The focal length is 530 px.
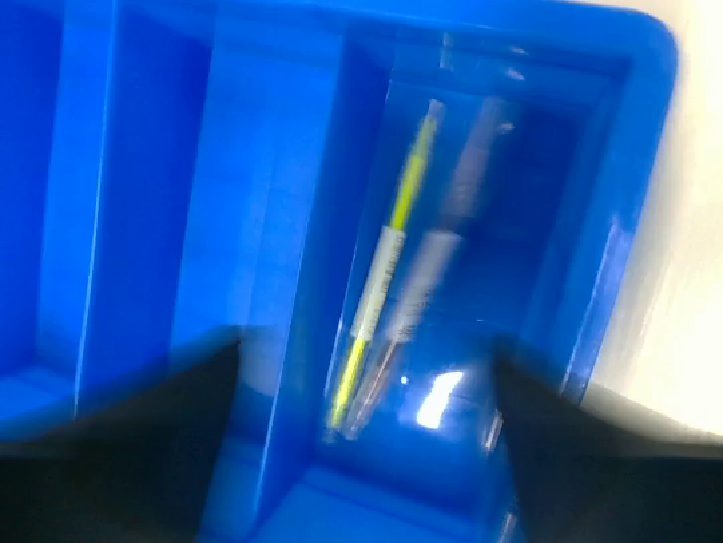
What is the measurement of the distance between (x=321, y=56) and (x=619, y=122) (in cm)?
11.9

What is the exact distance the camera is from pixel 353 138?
18.7 centimetres

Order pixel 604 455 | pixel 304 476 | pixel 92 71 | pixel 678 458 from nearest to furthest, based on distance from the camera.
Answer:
pixel 678 458 < pixel 604 455 < pixel 304 476 < pixel 92 71

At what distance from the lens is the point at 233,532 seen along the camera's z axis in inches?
7.52

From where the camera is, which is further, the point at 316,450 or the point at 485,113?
the point at 316,450

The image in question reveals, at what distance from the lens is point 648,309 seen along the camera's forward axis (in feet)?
0.655

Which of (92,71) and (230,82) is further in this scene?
(92,71)

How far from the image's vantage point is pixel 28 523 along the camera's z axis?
72 mm

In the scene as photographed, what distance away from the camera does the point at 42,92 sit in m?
0.248

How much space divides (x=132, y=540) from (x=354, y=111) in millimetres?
140

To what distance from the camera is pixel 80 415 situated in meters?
0.086

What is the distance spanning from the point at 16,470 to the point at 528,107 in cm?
19.1

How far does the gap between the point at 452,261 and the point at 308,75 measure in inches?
3.87

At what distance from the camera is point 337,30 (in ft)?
0.513

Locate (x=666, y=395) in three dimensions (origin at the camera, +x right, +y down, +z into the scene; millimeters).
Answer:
(121, 49, 201)

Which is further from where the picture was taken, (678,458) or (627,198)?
(627,198)

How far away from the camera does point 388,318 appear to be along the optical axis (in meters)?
0.225

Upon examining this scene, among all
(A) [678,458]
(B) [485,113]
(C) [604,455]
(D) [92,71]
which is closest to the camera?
(A) [678,458]

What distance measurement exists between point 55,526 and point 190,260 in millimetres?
179

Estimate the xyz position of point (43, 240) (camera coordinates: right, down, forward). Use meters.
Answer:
(-0.159, -0.016, 0.268)

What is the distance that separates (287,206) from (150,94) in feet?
0.225

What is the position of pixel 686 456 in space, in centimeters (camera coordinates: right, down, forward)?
(3.9, 2.2, 6.0)

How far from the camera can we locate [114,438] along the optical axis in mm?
93
